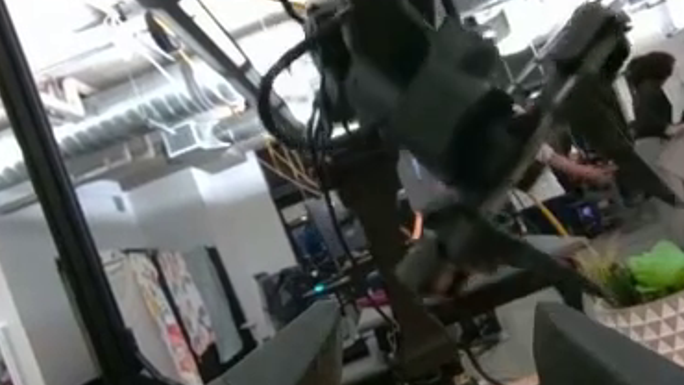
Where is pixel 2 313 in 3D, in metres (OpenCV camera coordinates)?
(-2.736, 0.990, 5.013)

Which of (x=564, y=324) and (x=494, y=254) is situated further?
(x=494, y=254)

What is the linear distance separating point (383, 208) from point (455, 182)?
1.108 feet

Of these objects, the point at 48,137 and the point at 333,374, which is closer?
the point at 333,374

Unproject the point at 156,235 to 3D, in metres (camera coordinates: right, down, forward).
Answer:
(-1.672, 0.403, 5.571)

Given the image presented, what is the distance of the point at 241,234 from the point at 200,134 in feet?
3.21

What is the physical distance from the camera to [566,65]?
307 mm

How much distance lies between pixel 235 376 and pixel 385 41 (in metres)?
0.30

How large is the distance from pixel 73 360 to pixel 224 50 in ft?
11.13

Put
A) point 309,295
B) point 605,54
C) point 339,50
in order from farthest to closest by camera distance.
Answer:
point 309,295 → point 339,50 → point 605,54

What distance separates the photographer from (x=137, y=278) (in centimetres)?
528.1

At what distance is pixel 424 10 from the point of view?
33.6cm

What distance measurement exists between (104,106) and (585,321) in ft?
16.03

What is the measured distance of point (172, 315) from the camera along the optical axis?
545.6 centimetres

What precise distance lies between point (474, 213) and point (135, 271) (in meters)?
5.34

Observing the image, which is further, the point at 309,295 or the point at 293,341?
the point at 309,295

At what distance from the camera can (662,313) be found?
0.59m

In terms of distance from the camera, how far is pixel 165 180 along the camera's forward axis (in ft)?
18.44

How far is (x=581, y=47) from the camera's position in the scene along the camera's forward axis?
0.993 ft

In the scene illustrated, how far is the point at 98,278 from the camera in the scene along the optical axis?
2.555 feet

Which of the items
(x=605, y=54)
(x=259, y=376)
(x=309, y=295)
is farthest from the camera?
(x=309, y=295)

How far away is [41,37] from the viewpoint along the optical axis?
151.63 inches

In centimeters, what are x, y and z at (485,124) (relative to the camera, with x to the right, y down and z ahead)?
(7.8, -3.6, 32.1)
